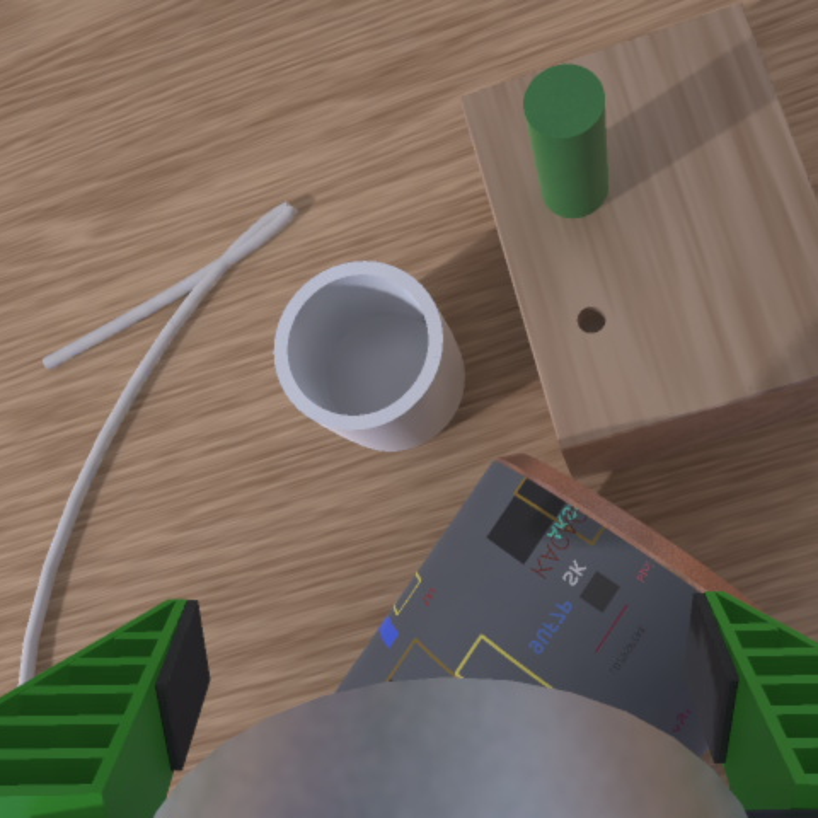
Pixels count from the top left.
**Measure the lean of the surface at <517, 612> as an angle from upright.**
approx. 74 degrees

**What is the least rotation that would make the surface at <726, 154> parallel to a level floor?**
approx. 0 degrees

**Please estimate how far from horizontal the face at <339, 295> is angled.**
approx. 90 degrees

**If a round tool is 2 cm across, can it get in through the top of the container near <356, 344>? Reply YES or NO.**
YES

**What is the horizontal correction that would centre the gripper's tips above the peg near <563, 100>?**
approx. 10 cm

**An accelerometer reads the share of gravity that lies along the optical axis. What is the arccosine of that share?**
approx. 18 degrees

